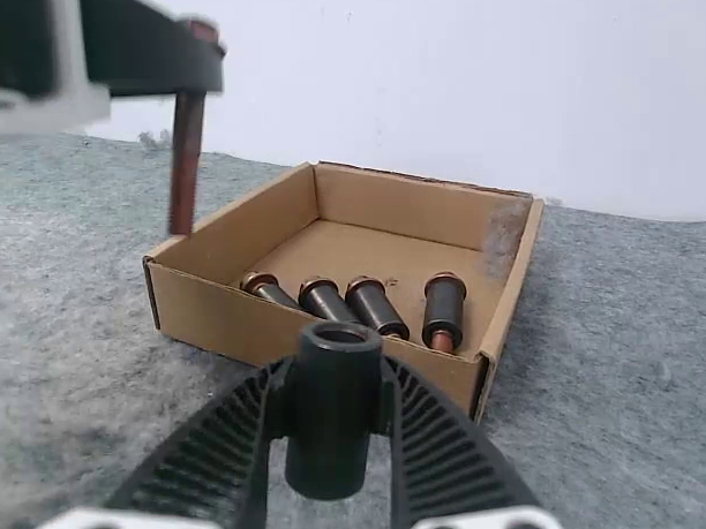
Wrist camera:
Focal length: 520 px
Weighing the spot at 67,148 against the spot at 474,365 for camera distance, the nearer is the spot at 474,365.
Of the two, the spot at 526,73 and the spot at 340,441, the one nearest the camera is the spot at 340,441.
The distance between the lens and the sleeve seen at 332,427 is 10.2 centimetres.
